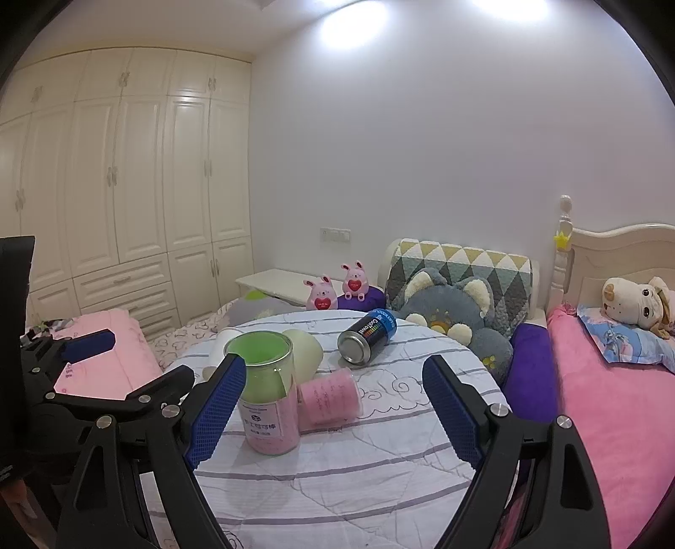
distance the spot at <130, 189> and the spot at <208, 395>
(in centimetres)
203.5
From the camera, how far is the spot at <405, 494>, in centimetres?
19.2
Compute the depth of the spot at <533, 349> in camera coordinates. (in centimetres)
63.9
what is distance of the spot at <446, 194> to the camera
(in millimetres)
1147
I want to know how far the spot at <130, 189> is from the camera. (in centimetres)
134.9
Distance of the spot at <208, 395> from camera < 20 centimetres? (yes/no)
Yes
